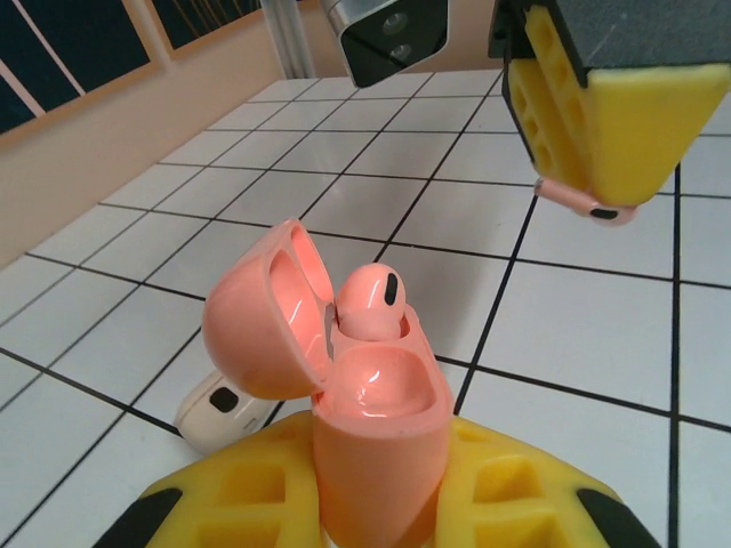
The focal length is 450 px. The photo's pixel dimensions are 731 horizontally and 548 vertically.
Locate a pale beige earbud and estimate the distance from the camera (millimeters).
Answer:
[218, 404], 251 millimeters

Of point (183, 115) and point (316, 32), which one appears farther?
point (316, 32)

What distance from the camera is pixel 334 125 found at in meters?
0.587

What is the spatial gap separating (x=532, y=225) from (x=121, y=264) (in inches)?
14.81

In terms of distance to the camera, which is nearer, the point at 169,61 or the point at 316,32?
the point at 169,61

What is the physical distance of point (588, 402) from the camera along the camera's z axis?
0.233m

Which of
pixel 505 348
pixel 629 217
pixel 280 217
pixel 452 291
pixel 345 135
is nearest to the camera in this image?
pixel 629 217

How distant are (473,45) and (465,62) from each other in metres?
0.027

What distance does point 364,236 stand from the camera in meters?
0.384

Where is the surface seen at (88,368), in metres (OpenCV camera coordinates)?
(-0.204, 0.068, 0.333)

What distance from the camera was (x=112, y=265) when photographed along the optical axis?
43.6cm

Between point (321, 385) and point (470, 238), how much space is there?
1.010ft

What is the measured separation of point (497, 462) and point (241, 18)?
80.8 cm

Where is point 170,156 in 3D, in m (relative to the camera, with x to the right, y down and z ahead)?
(-0.267, -0.166, 0.623)

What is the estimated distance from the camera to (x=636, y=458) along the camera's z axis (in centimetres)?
20.7

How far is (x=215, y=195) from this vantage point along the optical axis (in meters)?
0.504

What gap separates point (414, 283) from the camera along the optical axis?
328 millimetres

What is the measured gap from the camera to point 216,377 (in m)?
0.269
